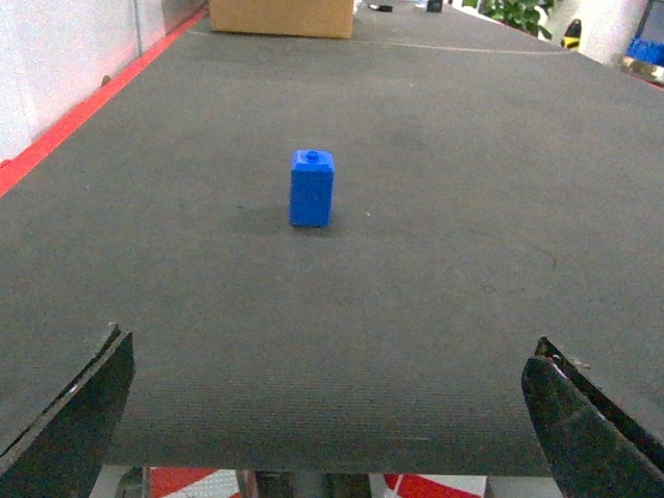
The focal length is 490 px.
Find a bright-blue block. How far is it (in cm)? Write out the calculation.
Position in the image: (309, 192)
Edges: (310, 226), (313, 150)
Size in pixels = sqrt((313 - 310)^2 + (226 - 150)^2) = 76 px
Actual size: about 8.4 cm
Depth = focal length * actual size / size in pixels = 490 * 8.4 / 76 = 54.2 cm
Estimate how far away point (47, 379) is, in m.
0.082
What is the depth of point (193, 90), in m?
1.009
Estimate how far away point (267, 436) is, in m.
0.345
